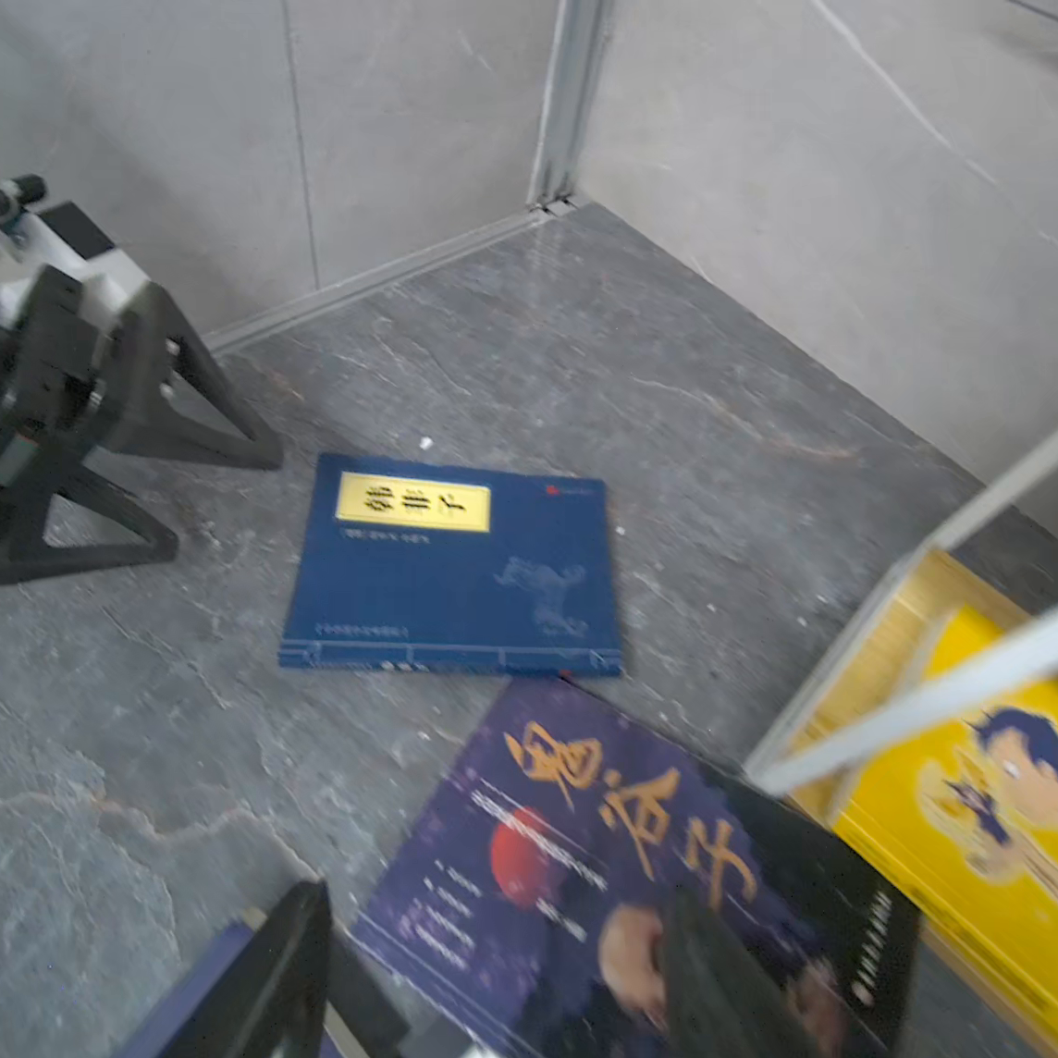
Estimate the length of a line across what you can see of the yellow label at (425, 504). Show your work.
True size ≈ 9.3 cm
Edges: (338, 495), (489, 511)
Size in pixels = sqrt((489 - 338)^2 + (511 - 495)^2) = 152 px
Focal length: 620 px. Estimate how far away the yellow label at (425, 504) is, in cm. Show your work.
Distance from the camera = focal length * true size / size in pixels = 620 * 9.3 / 152 = 37.9 cm
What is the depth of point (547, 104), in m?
0.60
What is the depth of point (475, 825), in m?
0.28
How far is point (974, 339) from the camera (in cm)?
45.4
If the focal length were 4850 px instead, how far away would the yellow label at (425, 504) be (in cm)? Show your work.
Distance from the camera = focal length * true size / size in pixels = 4850 * 9.3 / 152 = 296.7 cm
